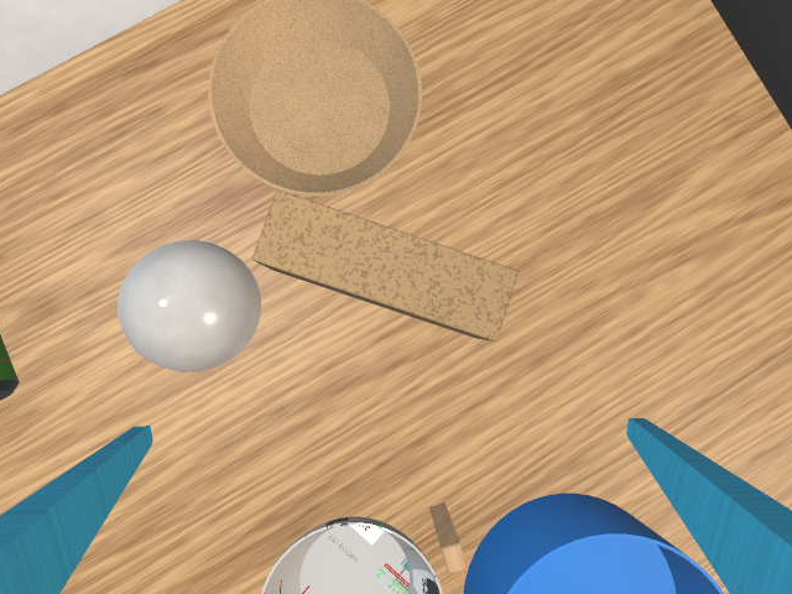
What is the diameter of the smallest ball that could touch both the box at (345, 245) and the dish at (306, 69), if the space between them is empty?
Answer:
0.7 centimeters
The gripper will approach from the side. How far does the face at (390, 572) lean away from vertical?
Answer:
90 degrees
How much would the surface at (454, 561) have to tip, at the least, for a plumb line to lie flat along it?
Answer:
90 degrees
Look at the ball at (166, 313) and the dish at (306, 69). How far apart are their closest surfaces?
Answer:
4.7 centimeters
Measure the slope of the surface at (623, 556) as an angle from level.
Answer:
0 degrees
